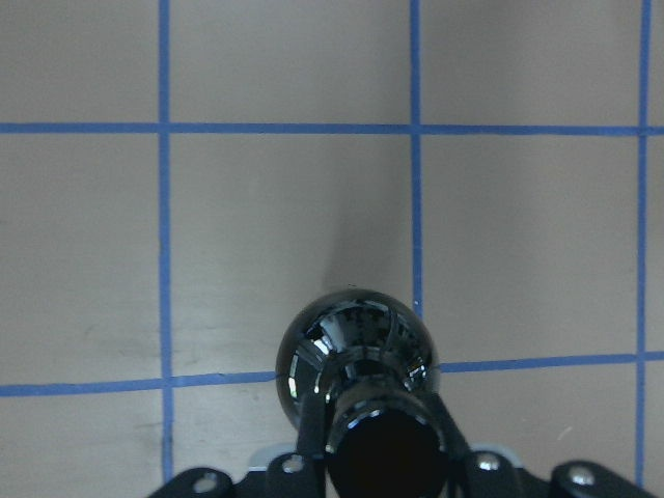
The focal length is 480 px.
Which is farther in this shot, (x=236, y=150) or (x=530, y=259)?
(x=530, y=259)

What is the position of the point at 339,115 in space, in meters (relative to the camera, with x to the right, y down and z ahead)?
(0.003, -0.129, 0.468)

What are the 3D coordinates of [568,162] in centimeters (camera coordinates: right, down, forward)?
(23.9, -8.9, 49.5)

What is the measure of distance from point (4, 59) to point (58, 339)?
0.260 metres

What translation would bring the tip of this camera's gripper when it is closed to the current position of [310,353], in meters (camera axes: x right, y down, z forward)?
(-0.023, -0.013, 0.049)

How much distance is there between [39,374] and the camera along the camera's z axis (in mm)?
440

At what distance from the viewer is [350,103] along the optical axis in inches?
18.47

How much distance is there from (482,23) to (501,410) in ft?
1.289

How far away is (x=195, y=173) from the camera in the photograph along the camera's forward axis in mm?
454

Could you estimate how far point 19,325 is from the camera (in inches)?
17.24

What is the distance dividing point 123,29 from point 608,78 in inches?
19.07

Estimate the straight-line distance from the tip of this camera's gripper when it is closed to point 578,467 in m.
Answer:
0.069

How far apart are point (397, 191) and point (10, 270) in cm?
36.8

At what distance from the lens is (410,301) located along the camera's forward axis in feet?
1.569

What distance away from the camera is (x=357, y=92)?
470 millimetres

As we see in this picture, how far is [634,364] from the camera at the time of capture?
19.88 inches

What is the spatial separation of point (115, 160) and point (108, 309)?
0.139 metres

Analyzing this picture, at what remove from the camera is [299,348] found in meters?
0.215

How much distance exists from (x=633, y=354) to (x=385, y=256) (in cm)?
28.6

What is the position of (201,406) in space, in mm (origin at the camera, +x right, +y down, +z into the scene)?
(-128, 151, 457)

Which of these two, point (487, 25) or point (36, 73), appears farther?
point (487, 25)

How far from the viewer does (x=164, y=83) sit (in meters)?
0.449

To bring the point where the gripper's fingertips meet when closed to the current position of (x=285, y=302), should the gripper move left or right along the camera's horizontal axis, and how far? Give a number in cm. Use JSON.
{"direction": "left", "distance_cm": 6.1}

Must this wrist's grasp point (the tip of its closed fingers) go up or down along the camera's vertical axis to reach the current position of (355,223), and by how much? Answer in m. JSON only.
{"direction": "up", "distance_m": 0.083}

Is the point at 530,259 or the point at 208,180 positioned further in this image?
the point at 530,259
